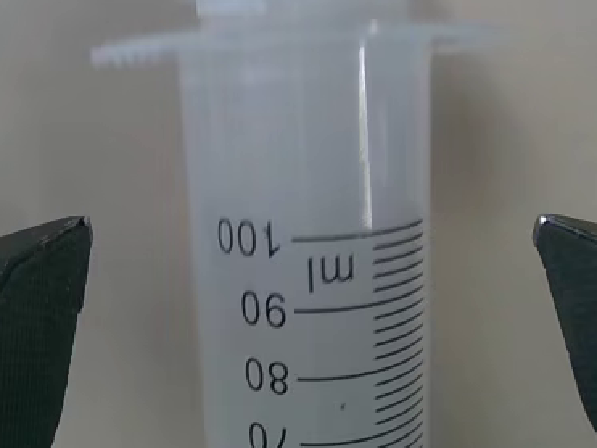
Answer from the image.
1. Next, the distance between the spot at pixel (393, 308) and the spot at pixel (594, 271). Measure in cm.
2.7 cm.
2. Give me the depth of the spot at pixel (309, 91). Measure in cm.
9.0 cm.
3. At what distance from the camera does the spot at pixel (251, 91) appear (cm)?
9.1 cm.
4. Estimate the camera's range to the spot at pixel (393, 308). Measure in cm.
9.1 cm.
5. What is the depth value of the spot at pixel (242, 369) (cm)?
9.0 cm.
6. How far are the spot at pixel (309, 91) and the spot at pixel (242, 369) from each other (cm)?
4.1 cm.
